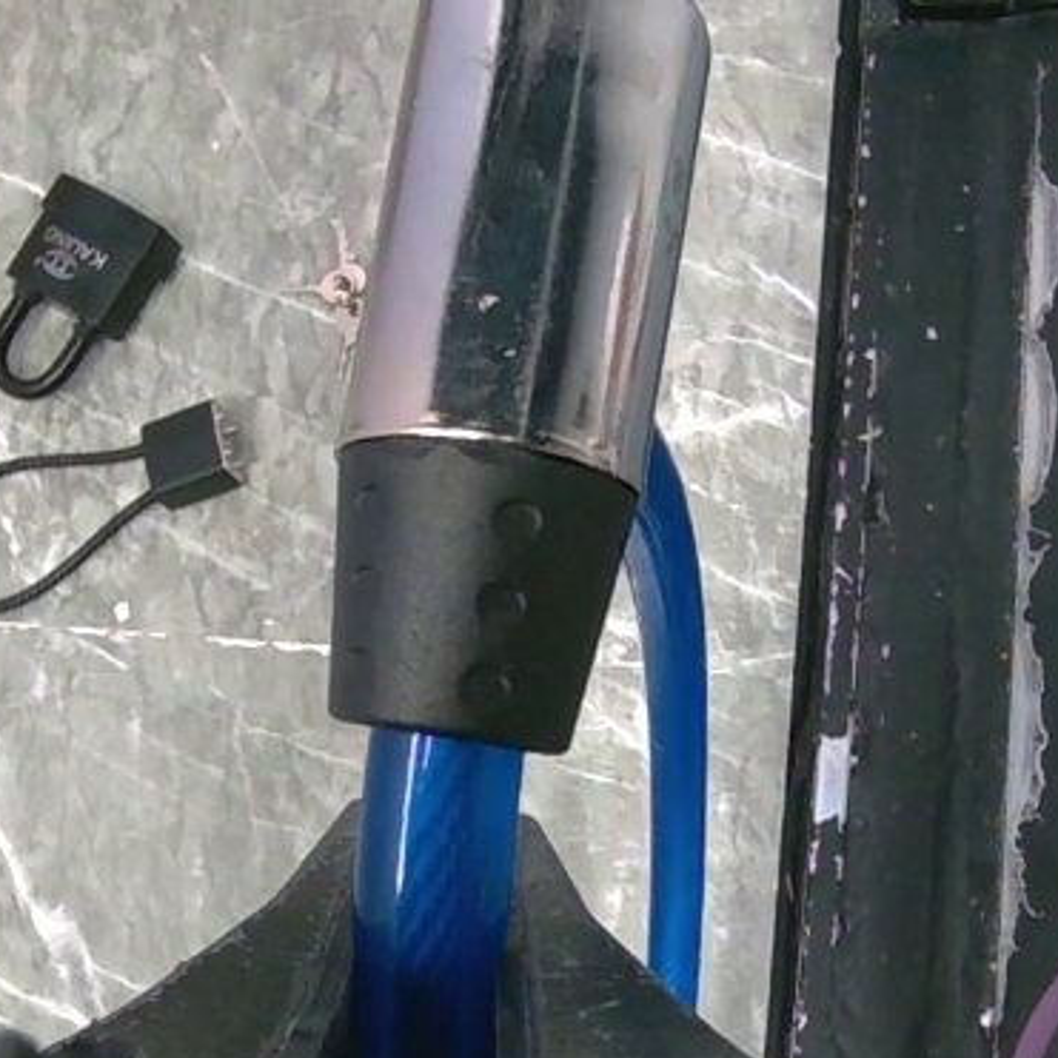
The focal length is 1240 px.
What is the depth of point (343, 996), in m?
0.09
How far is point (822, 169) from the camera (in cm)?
46.3
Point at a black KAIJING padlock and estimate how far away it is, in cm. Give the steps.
Pixel: (101, 255)
Endpoints: (22, 398), (124, 203)
Size in the image = sqrt((124 - 22)^2 + (398 - 203)^2) = 220 px
Physical size ≈ 8.7 cm
Depth = focal length * physical size / size in the image = 1240 * 8.7 / 220 = 49.0 cm
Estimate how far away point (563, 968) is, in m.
0.09
